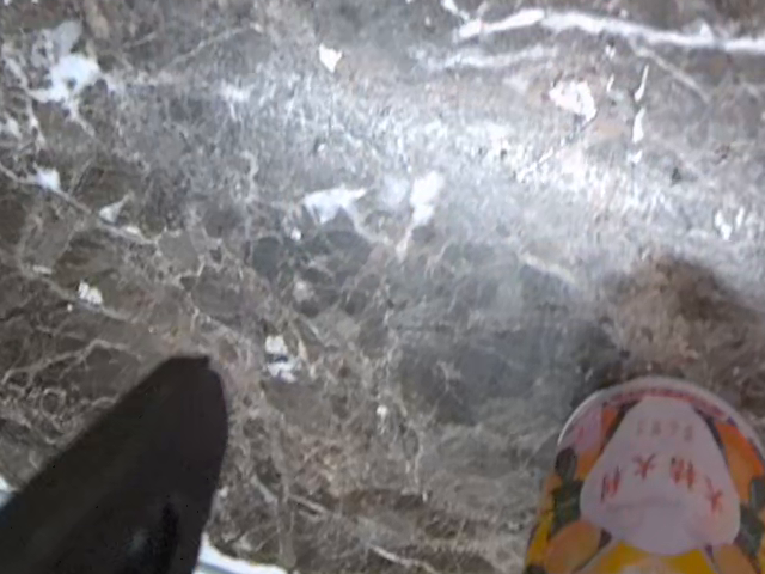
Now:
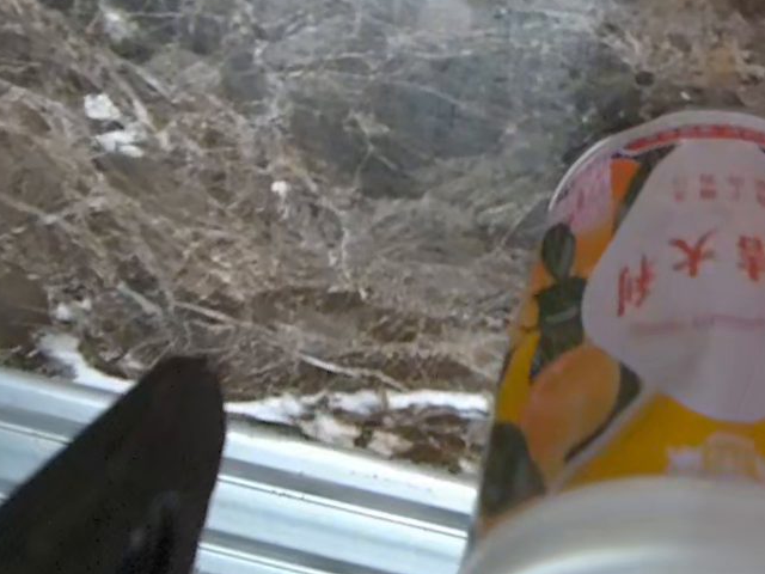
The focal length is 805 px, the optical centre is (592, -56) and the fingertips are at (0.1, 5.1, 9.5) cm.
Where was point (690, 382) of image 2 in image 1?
[636, 533]
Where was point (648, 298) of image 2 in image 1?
[618, 490]
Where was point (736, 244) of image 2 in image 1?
[669, 462]
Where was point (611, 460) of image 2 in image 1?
[593, 571]
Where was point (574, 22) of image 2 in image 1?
[584, 314]
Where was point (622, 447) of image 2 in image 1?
[599, 566]
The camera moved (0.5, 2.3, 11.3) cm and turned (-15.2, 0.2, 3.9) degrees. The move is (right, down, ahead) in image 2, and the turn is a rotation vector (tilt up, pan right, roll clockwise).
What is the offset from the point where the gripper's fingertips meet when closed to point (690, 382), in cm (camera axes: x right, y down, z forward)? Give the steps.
Match in image 1: (636, 533)
Lens distortion: small, but non-square pixels can throw off triangulation
Estimated depth ≈ 9.4 cm
Right of the camera ≈ 1.1 cm
Down from the camera ≈ 4.8 cm
From the fingertips = (right, down, depth) − fingertips = (1.1, 4.8, 9.4) − (0.1, 5.1, 9.5) = (1.0, -0.3, -0.1) cm
Would closing now pinch that exact spot? yes
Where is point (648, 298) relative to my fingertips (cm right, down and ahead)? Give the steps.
Match in image 1: (618, 490)
Lens distortion: small, but non-square pixels can throw off triangulation
Estimated depth ≈ 10.6 cm
Right of the camera ≈ 0.7 cm
Down from the camera ≈ 4.3 cm
From the fingertips = (right, down, depth) − fingertips = (0.7, 4.3, 10.6) − (0.1, 5.1, 9.5) = (0.6, -0.8, 1.1) cm
Would closing now pinch that exact spot? maybe
